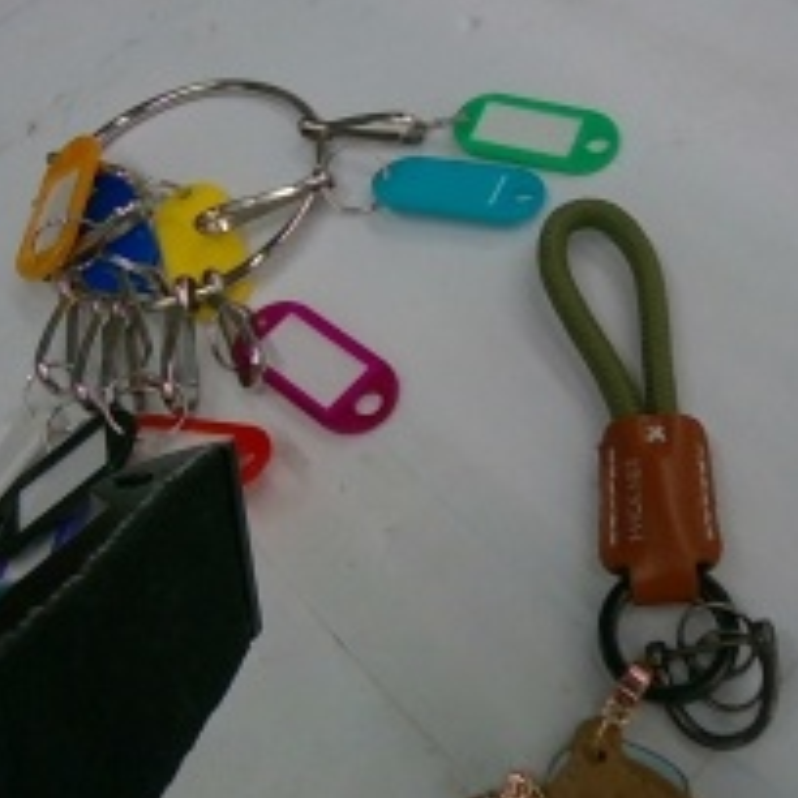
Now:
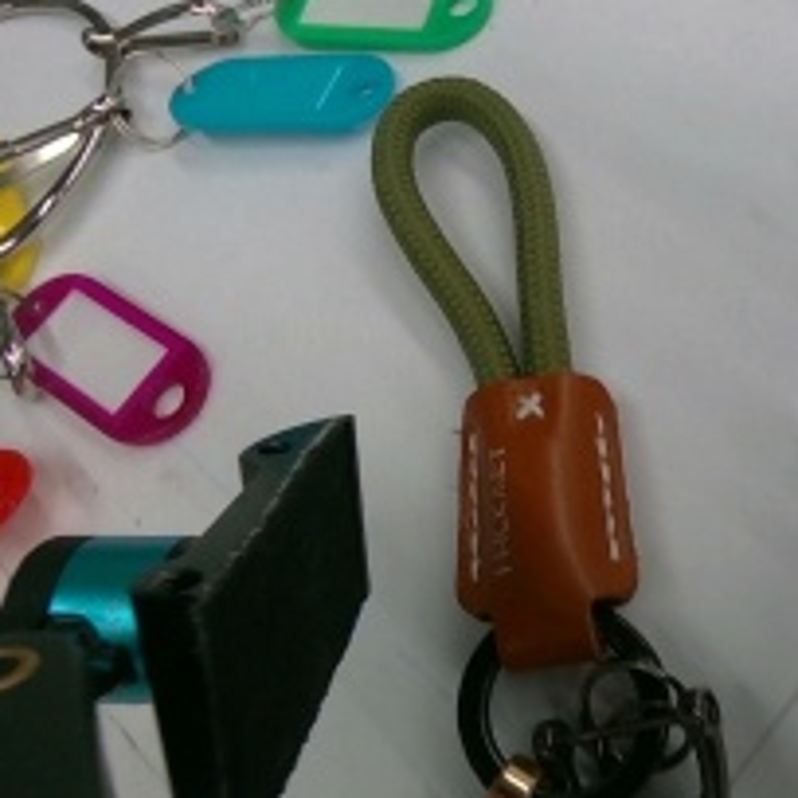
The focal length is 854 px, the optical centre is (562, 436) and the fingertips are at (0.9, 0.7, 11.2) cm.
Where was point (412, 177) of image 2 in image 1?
[567, 267]
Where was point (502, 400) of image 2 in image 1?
[634, 428]
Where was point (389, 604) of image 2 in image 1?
[537, 562]
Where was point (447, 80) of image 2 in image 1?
[595, 201]
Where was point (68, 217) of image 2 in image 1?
[281, 257]
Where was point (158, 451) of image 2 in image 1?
[358, 439]
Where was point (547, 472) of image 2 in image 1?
[667, 478]
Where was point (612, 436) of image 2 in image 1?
[707, 460]
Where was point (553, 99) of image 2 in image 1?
[661, 222]
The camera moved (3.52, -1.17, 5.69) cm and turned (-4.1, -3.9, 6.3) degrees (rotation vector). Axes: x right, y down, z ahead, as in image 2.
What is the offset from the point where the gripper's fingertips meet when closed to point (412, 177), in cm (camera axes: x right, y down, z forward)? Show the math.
Match in image 1: (567, 267)
Lens distortion: small
With the camera's turn undone = (567, 267) rotated by (4.1, 3.9, -6.3) degrees = (603, 199)
Parallax in x = 603 - 412 = 191 px
Pixels from centre = 603 - 562 = 41 px
Depth = (focal length · move right - pixels from centre · move ahead) / parallax = (854 · 3.52 - 41 · 5.69) / 191 = (3006.08 - 233.29) / 191 = 2772.79 / 191 = 14.5 cm
Right of the camera = (x - centre x) · depth / focal length = (412 - 562) · 14.5 / 854 = -2.5 cm
Down from the camera = (y - centre y) · depth / focal length = (177 - 436) · 14.5 / 854 = -4.4 cm
Offset = (right, down, depth) - fingertips = (-2.5, -4.4, 14.5) - (0.9, 0.7, 11.2) = (-3.4, -5.1, 3.3) cm
Between the fingers? no
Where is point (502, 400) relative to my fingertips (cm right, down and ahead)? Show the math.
Match in image 1: (634, 428)
Lens distortion: small
With the camera's turn undone = (634, 428) rotated by (4.1, 3.9, -6.3) degrees = (689, 355)
Parallax in x = 689 - 502 = 187 px
Pixels from centre = 689 - 562 = 127 px
Depth = (focal length · move right - pixels from centre · move ahead) / parallax = (854 · 3.52 - 127 · 5.69) / 187 = (3006.08 - 722.63) / 187 = 2283.45 / 187 = 12.2 cm
Right of the camera = (x - centre x) · depth / focal length = (502 - 562) · 12.2 / 854 = -0.9 cm
Down from the camera = (y - centre y) · depth / focal length = (400 - 436) · 12.2 / 854 = -0.5 cm
Offset = (right, down, depth) - fingertips = (-0.9, -0.5, 12.2) - (0.9, 0.7, 11.2) = (-1.8, -1.2, 1.0) cm
Between the fingers? maybe
